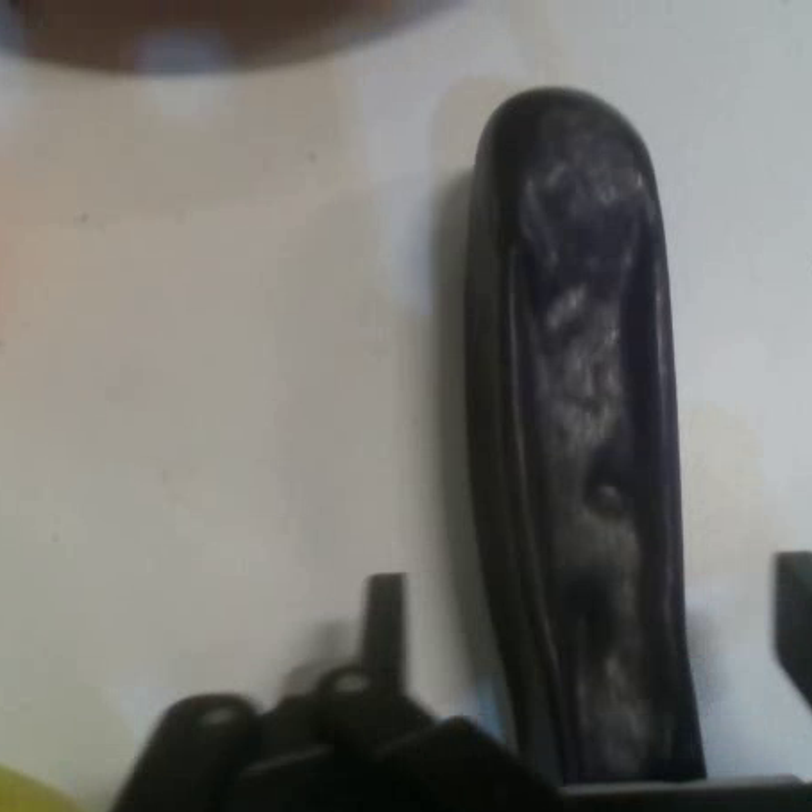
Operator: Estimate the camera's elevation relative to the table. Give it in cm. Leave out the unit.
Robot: 22.2
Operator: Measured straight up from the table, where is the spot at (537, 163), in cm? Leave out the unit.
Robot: 3.4
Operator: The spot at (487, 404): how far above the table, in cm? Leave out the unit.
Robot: 2.5
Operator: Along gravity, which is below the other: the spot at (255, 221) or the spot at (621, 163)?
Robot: spot at (255, 221)
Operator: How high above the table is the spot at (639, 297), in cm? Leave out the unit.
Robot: 3.3
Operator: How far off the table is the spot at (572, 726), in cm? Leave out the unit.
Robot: 3.4
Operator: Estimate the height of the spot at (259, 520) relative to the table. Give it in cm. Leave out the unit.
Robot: 0.0
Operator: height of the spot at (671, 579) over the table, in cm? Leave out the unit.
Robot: 3.2
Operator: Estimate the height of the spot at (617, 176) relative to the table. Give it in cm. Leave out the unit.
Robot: 3.4
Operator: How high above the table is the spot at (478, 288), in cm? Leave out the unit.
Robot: 2.2
